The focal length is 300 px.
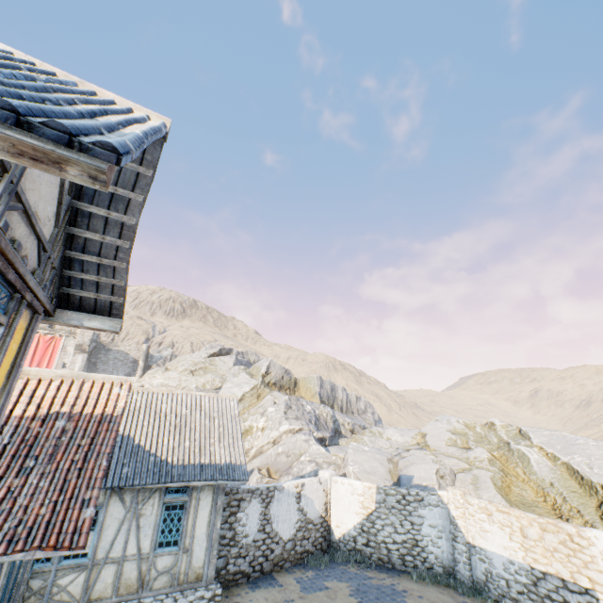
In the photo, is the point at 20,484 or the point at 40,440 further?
the point at 40,440

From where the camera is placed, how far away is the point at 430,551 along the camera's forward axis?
12352 mm

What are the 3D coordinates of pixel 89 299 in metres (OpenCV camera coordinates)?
(-3.94, -0.04, 5.61)

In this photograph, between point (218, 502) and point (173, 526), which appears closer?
point (173, 526)

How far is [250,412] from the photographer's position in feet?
104

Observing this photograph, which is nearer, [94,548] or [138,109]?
[138,109]

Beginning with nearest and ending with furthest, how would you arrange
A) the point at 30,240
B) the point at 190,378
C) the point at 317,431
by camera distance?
1. the point at 30,240
2. the point at 317,431
3. the point at 190,378

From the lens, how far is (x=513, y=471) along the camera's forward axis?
1582 centimetres

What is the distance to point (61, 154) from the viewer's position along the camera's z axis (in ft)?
5.91

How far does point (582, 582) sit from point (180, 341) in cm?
7912

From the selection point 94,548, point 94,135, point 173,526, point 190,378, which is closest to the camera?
point 94,135

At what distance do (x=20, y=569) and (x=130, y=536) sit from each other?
295 cm

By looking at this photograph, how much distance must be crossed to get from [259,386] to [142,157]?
105ft

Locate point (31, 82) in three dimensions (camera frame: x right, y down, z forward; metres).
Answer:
(-2.61, -2.12, 2.92)

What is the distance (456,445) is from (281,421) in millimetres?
12837

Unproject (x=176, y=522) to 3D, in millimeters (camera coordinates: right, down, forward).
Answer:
(-4099, 7254, 9898)

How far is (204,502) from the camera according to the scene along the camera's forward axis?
10445mm

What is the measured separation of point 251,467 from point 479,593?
14.9 meters

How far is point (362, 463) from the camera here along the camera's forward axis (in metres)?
17.3

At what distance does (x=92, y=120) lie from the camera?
2893 millimetres

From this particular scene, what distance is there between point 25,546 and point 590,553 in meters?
13.9

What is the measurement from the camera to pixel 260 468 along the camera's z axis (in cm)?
2134

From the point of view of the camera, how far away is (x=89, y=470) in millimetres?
6133
